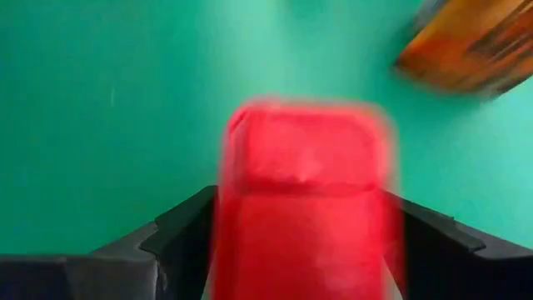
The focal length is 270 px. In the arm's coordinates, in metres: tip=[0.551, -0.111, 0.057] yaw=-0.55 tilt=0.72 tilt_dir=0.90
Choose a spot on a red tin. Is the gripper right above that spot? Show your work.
Red tin: pixel (306, 196)
Where the gripper would land: (295, 197)
Offset right in the image ≈ -0.004 m
Offset up in the image ≈ -0.006 m
Image right, in the arm's axes = (cos(yaw), sin(yaw)) = (cos(-0.55), sin(-0.55)) = (0.853, -0.523)
Image up, in the arm's axes = (-sin(yaw), cos(yaw)) = (0.523, 0.853)
Move = offset right × image right + offset up × image up = -0.004 × (0.853, -0.523) + (-0.006) × (0.523, 0.853) = (-0.007, -0.003) m
New position = tip + move = (0.551, -0.111) + (-0.007, -0.003) = (0.544, -0.114) m
Distance to move = √((-0.007)² + (-0.003)²) = 0.008 m
Lined up (within 0.02 m)? 0.008 < 0.02, so yes
